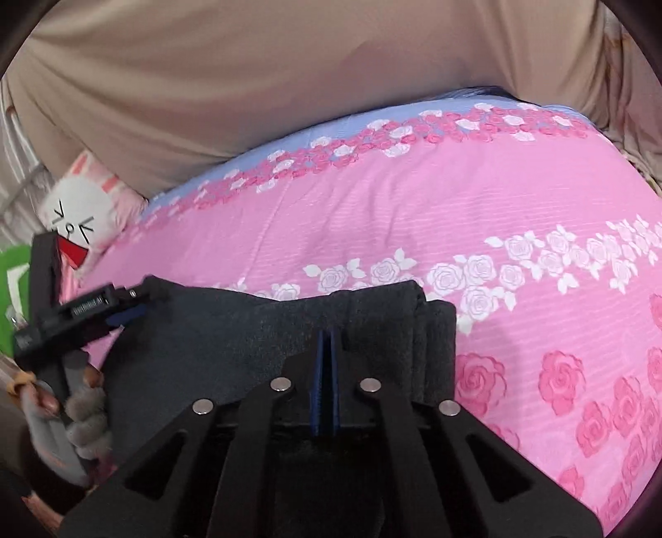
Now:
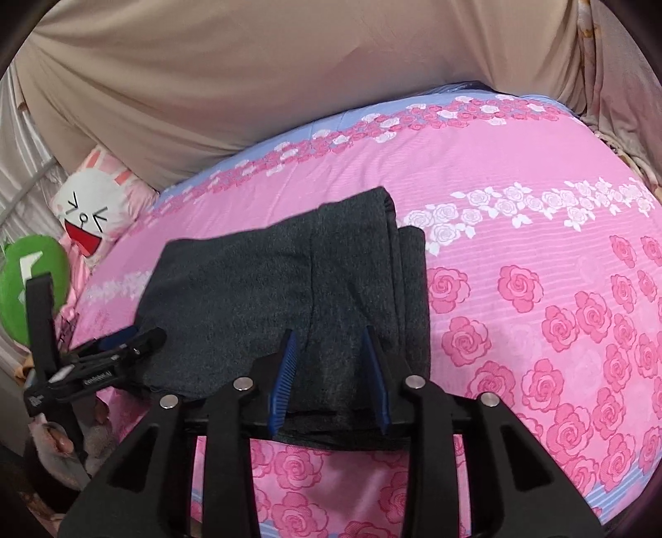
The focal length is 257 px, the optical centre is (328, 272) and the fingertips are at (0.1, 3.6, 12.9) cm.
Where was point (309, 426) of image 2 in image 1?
out of view
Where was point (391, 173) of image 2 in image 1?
[407, 202]
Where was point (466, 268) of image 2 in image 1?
[504, 355]
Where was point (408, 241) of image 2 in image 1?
[435, 327]
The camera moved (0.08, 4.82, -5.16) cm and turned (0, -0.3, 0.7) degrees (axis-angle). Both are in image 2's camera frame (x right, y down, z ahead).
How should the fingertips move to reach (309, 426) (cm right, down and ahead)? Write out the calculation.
Match in image 1: out of view, so can't triangulate
Estimated depth ≈ 12.1 cm
Right of the camera ≈ -1.0 cm
Down from the camera ≈ 8.4 cm
Offset = (right, down, depth) - fingertips = (-1.0, 8.4, 12.1) - (0.1, 3.6, 12.9) = (-1.1, 4.8, -0.8) cm
Between the fingers? no
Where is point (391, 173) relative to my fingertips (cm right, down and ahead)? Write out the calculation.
Match in image 1: (407, 202)
Lens distortion: too large to triangulate
Estimated depth ≈ 26.8 cm
Right of the camera ≈ 7.1 cm
Down from the camera ≈ -11.1 cm
Offset = (right, down, depth) - fingertips = (7.1, -11.1, 26.8) - (0.1, 3.6, 12.9) = (7.0, -14.7, 13.9) cm
Between the fingers? no
